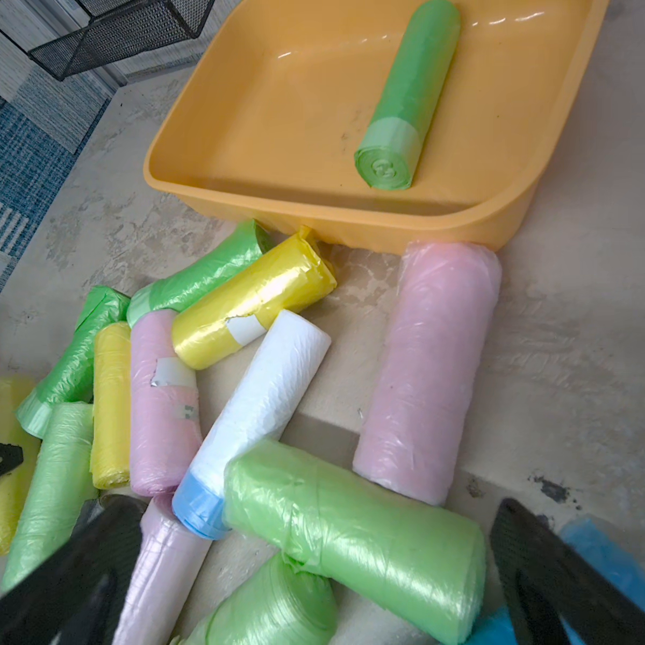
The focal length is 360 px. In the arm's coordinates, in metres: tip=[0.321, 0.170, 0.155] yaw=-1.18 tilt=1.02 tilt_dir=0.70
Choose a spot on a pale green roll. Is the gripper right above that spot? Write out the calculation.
Pale green roll: at (353, 536)
Spot straight below the gripper: (407, 527)
Offset right in the image: about -0.027 m
Offset up in the image: about -0.004 m
Image right, in the arm's axes = (cos(yaw), sin(yaw)) = (cos(-1.18), sin(-1.18)) = (0.381, -0.925)
Image up, in the arm's axes = (-sin(yaw), cos(yaw)) = (0.925, 0.381)
Move = offset right * image right + offset up * image up = -0.027 * (0.381, -0.925) + (-0.004) * (0.925, 0.381) = (-0.014, 0.023) m
Goal = tip + move = (0.321, 0.170) + (-0.014, 0.023) = (0.307, 0.193) m
Length of the move = sqrt((-0.014)^2 + 0.023^2) = 0.027 m
Lined up (within 0.02 m)? 0.027 >= 0.02, so no
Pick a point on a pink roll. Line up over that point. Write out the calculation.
Pink roll: at (425, 368)
Spot straight below the gripper: (407, 527)
Offset right in the image: about 0.018 m
Offset up in the image: about 0.070 m
Image right, in the arm's axes = (cos(yaw), sin(yaw)) = (cos(-1.18), sin(-1.18)) = (0.381, -0.925)
Image up, in the arm's axes = (-sin(yaw), cos(yaw)) = (0.925, 0.381)
Move = offset right * image right + offset up * image up = 0.018 * (0.381, -0.925) + 0.070 * (0.925, 0.381) = (0.072, 0.010) m
Goal = tip + move = (0.321, 0.170) + (0.072, 0.010) = (0.393, 0.180) m
Length of the move = sqrt(0.072^2 + 0.010^2) = 0.073 m
Already lined up (within 0.02 m)? 0.073 >= 0.02, so no
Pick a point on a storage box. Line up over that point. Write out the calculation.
Storage box: at (280, 112)
Spot straight below the gripper: (407, 527)
Offset right in the image: about -0.102 m
Offset up in the image: about 0.372 m
Image right, in the arm's axes = (cos(yaw), sin(yaw)) = (cos(-1.18), sin(-1.18)) = (0.381, -0.925)
Image up, in the arm's axes = (-sin(yaw), cos(yaw)) = (0.925, 0.381)
Move = offset right * image right + offset up * image up = -0.102 * (0.381, -0.925) + 0.372 * (0.925, 0.381) = (0.305, 0.236) m
Goal = tip + move = (0.321, 0.170) + (0.305, 0.236) = (0.626, 0.406) m
Length of the move = sqrt(0.305^2 + 0.236^2) = 0.386 m
Already lined up (within 0.02 m)? 0.386 >= 0.02, so no
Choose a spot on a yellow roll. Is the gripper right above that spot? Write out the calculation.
Yellow roll: at (1, 402)
Spot straight below the gripper: (407, 527)
Offset right in the image: about -0.421 m
Offset up in the image: about 0.103 m
Image right, in the arm's axes = (cos(yaw), sin(yaw)) = (cos(-1.18), sin(-1.18)) = (0.381, -0.925)
Image up, in the arm's axes = (-sin(yaw), cos(yaw)) = (0.925, 0.381)
Move = offset right * image right + offset up * image up = -0.421 * (0.381, -0.925) + 0.103 * (0.925, 0.381) = (-0.065, 0.429) m
Goal = tip + move = (0.321, 0.170) + (-0.065, 0.429) = (0.256, 0.599) m
Length of the move = sqrt((-0.065)^2 + 0.429^2) = 0.434 m
Lined up (within 0.02 m)? 0.434 >= 0.02, so no
